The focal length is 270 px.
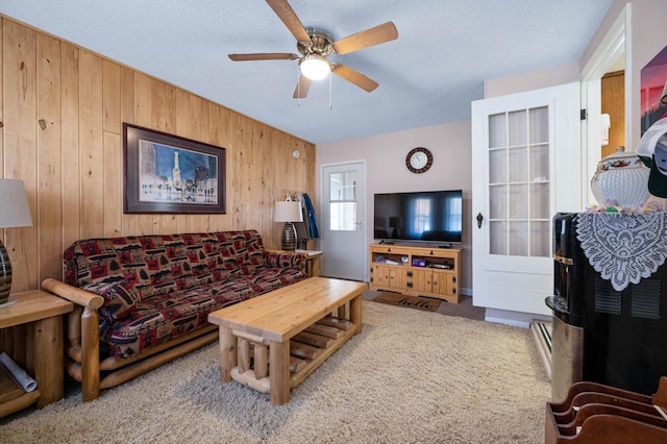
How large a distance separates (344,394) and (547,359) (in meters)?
1.43

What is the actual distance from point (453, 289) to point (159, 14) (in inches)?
147

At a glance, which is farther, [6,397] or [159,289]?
[159,289]

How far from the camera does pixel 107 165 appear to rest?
2287 mm

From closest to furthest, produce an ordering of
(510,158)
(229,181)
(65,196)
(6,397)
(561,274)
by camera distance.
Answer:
(561,274)
(6,397)
(65,196)
(510,158)
(229,181)

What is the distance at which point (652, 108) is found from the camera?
119 centimetres

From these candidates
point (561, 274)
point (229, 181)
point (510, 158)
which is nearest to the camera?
point (561, 274)

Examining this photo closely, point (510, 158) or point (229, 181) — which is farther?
point (229, 181)

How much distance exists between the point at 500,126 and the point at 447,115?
1.08 metres

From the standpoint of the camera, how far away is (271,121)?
3.73 m

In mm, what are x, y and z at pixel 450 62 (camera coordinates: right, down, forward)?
(1000, -1365, 2311)

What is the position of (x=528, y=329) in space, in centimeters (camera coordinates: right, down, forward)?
(179, 99, 247)

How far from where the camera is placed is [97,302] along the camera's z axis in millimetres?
1510

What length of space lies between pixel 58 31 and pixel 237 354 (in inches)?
102

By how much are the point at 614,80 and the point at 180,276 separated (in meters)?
4.18

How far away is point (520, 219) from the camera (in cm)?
249

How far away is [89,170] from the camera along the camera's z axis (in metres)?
2.18

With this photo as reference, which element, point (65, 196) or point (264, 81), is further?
point (264, 81)

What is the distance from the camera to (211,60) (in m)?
2.29

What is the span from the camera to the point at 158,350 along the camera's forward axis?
6.07 feet

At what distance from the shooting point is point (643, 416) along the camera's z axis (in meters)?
0.69

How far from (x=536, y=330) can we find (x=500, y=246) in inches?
29.8

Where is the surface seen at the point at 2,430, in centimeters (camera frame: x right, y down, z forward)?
(-161, 102, 132)
